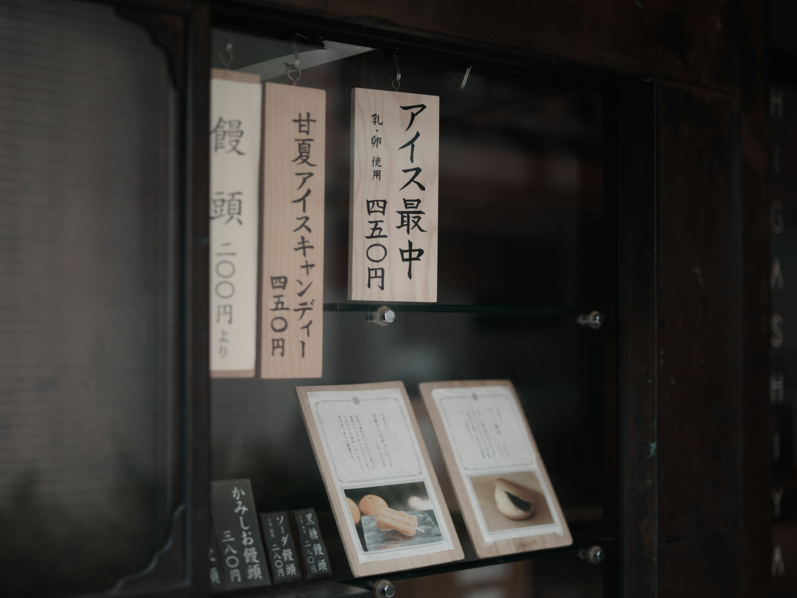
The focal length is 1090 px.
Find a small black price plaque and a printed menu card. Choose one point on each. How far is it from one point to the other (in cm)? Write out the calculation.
Small black price plaque: pixel (238, 535), depth ≈ 100.1 cm
Printed menu card: pixel (378, 478), depth ≈ 107.9 cm
Offset across the image ≈ 13.3 cm
Depth offset = 107.9 − 100.1 = 7.8 cm
Distance = √(offset across the image² + depth offset²) = √(13.3² + 7.8²) = 15.4 cm
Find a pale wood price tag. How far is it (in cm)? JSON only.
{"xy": [234, 222], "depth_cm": 96.7}
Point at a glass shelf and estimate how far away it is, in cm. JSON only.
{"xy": [465, 308], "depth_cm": 112.6}
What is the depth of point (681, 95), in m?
1.156
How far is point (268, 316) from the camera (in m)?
0.989
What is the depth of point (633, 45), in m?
1.124
